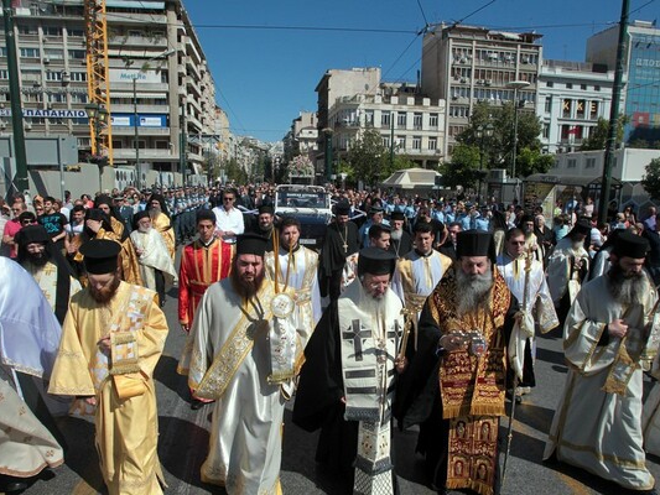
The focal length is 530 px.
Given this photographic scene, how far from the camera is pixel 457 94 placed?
7550cm

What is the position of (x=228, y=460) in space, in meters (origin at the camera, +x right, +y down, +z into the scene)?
(-0.72, 1.53, 3.81)

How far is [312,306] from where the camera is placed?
19.1 ft

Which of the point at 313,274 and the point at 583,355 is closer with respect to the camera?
the point at 583,355

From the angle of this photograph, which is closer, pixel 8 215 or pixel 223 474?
pixel 223 474

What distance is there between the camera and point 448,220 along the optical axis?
53.4ft

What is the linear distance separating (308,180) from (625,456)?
41.8 m

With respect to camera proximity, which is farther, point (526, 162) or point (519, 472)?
point (526, 162)

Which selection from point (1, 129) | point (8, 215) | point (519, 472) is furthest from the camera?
point (1, 129)

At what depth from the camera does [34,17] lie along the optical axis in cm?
7007

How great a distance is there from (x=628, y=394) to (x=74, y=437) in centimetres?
467

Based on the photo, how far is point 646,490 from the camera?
12.8 ft

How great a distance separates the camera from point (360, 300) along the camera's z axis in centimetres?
367

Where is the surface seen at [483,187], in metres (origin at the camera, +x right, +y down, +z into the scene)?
(11.31, -4.42, 38.99)

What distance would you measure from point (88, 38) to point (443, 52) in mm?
47900

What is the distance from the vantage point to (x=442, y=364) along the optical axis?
3951mm

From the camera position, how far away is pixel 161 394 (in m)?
5.76

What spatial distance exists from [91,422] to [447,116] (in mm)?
76043

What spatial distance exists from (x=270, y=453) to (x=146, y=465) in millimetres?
853

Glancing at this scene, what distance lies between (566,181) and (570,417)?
2352cm

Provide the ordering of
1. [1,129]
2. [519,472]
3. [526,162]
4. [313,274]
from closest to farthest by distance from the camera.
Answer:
[519,472]
[313,274]
[526,162]
[1,129]

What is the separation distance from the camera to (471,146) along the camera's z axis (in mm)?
43210

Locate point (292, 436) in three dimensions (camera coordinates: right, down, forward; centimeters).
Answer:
(-34, 174, 491)
